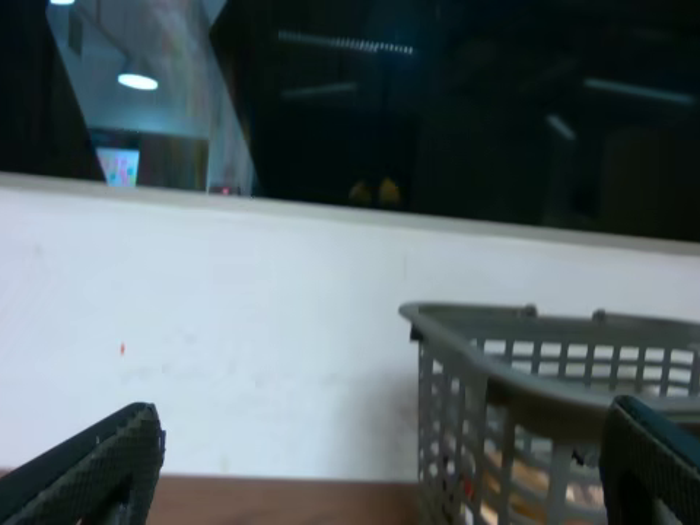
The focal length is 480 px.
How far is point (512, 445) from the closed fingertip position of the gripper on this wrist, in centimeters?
24.5

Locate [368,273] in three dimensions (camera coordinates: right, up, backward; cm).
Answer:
(2.5, -1.5, -64.4)

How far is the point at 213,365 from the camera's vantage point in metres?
0.63

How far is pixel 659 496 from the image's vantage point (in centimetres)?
6.3

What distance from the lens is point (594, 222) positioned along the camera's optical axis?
721 mm

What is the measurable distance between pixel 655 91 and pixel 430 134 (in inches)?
14.16

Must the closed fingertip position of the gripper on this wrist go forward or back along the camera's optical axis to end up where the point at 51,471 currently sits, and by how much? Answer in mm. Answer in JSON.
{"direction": "back", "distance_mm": 26}

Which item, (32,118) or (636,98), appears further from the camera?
(636,98)

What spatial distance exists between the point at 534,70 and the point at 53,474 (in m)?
0.76

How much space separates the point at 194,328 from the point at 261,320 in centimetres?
8.8

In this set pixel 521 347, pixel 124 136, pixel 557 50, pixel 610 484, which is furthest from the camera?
pixel 557 50

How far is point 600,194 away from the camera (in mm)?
718

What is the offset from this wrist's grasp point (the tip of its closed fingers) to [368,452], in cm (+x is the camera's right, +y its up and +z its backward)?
(2.6, -23.5, -57.1)

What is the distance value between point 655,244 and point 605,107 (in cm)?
22.1

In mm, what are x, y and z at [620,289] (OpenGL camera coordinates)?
(399, -40, -693)

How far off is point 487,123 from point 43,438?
0.74 metres

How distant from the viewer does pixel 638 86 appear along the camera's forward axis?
710 millimetres

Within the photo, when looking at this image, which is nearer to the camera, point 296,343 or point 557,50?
point 296,343

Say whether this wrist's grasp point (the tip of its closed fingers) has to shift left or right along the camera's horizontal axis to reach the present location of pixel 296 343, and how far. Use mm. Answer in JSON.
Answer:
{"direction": "left", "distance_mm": 71}

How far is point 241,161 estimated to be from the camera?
0.65 metres

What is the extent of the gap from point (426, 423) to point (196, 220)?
0.38m

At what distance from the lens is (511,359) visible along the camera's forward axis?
0.54 meters

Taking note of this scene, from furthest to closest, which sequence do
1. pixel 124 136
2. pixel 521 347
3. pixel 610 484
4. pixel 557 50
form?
pixel 557 50 > pixel 124 136 > pixel 521 347 > pixel 610 484

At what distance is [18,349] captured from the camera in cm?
60.1

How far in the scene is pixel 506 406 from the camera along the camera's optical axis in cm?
28.6

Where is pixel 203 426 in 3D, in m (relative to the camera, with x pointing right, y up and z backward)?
(-0.198, -0.221, -0.637)

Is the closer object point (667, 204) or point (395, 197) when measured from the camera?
point (395, 197)
